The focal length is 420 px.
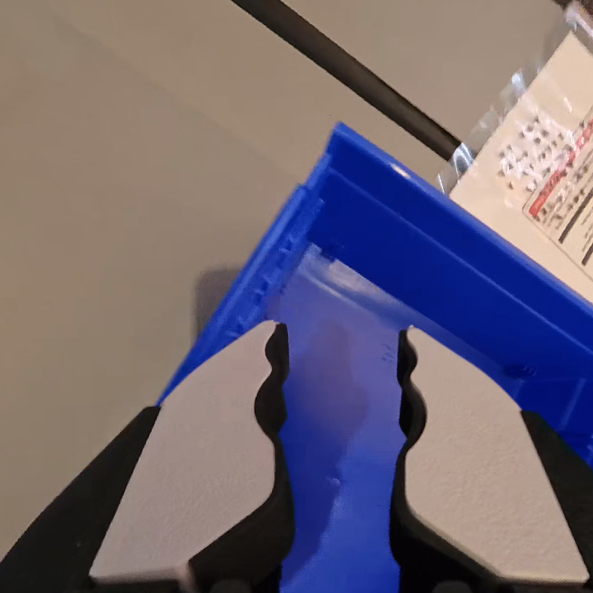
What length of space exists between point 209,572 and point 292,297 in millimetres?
225

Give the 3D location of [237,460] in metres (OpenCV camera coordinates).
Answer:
(-0.011, 0.031, 0.076)

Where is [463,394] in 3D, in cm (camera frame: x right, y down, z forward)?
(3.8, 2.3, 9.0)

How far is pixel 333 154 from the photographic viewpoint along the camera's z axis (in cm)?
20.7

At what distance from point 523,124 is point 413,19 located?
11.3 centimetres

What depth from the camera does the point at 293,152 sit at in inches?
12.01

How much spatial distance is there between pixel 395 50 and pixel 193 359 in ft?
0.937

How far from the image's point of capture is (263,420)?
92 millimetres

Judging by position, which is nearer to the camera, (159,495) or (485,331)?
(159,495)

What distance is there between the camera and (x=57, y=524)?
0.066 meters

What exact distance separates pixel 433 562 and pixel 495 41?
1.310ft

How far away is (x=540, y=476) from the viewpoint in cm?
6.8

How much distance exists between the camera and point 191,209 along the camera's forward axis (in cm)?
28.6

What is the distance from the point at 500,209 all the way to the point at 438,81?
0.346 ft

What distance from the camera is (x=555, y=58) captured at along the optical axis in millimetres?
358

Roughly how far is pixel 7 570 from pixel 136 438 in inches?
1.10

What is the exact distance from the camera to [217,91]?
30.6 cm

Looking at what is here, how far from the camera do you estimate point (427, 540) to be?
0.060m

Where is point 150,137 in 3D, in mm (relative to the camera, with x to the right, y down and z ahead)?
(-87, -93, 293)
